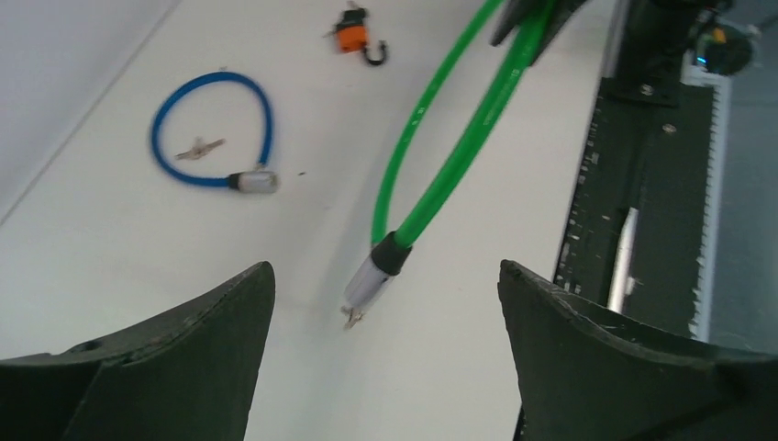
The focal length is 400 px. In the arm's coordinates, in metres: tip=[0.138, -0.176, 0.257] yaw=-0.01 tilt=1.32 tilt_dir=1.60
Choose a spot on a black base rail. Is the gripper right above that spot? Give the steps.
Black base rail: pixel (651, 185)
Going straight down, the gripper lands at: (434, 350)
Gap right in the image ≈ 0.235 m
Gap up in the image ≈ 0.156 m
Image right, in the arm's axes = (cos(yaw), sin(yaw)) = (cos(-0.01), sin(-0.01)) = (1.000, -0.010)
Image up, in the arm's axes = (-sin(yaw), cos(yaw)) = (0.010, 1.000)
Move = gap right × image right + gap up × image up = 0.235 × (1.000, -0.010) + 0.156 × (0.010, 1.000) = (0.237, 0.154) m
Goal = tip + move = (0.138, -0.176) + (0.237, 0.154) = (0.375, -0.022) m
Length of the move = √(0.237² + 0.154²) = 0.283 m
Lined up (within 0.02 m)? 0.283 ≥ 0.02, so no
